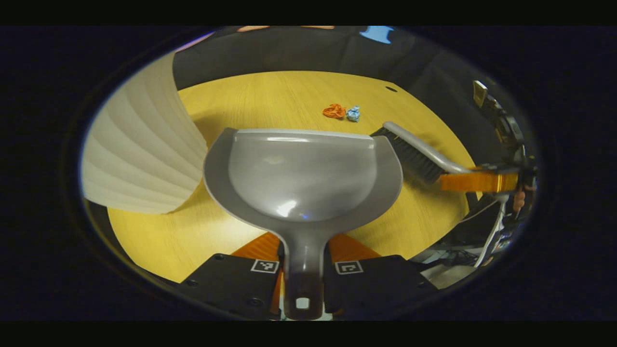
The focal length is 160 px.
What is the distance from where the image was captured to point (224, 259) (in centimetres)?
7.0

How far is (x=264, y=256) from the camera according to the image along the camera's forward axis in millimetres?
86

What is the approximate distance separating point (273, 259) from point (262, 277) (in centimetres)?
2.6

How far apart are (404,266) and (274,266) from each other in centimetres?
7.6

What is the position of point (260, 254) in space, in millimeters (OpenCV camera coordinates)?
(-33, 62, 88)

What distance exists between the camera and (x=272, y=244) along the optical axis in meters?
0.104

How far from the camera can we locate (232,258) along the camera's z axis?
0.073 m

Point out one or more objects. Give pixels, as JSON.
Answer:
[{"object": "dustpan", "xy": [301, 173]}, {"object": "blue scrap", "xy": [353, 113]}, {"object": "orange scrap", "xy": [334, 111]}, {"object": "ribbed white garbage bin", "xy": [139, 154]}]

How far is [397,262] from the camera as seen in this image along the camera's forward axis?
6.6cm

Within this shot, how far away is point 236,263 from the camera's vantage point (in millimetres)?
68

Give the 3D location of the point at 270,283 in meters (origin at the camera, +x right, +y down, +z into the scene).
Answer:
(-0.018, 0.060, 0.055)

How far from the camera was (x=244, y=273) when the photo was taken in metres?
0.060

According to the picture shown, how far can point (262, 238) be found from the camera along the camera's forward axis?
113mm

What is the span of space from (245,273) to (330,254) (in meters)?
0.057
